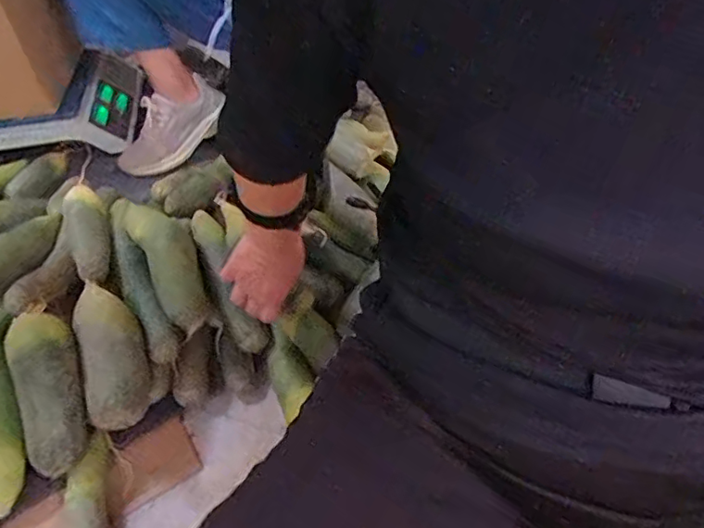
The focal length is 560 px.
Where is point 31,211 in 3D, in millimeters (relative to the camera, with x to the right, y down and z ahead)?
(-574, -94, 1036)

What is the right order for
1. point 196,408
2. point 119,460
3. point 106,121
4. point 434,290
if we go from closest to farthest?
1. point 434,290
2. point 119,460
3. point 196,408
4. point 106,121

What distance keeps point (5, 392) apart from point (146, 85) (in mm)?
822

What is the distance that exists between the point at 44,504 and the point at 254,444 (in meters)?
0.26

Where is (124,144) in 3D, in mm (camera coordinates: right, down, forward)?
(-481, -254, 1211)

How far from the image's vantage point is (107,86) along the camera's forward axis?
46.85 inches

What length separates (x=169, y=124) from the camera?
3.570 ft

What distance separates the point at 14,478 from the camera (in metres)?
0.70

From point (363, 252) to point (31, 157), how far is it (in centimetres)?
73.8

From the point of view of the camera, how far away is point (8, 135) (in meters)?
1.14

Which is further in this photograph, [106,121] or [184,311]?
[106,121]

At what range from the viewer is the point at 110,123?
118.6 cm

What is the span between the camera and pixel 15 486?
2.296ft

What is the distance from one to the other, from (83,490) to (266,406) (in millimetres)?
234

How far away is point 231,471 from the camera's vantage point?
0.72m

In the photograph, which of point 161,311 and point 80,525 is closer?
point 80,525

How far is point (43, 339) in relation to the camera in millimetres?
680

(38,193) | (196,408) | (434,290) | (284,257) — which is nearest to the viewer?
(434,290)

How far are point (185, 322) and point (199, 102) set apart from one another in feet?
1.71

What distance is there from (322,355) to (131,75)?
85.1 cm

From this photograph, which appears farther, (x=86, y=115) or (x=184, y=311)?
(x=86, y=115)

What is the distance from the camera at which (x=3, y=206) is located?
98.0 centimetres

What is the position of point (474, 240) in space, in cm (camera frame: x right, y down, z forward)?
(7.5, -1.4, 33.7)
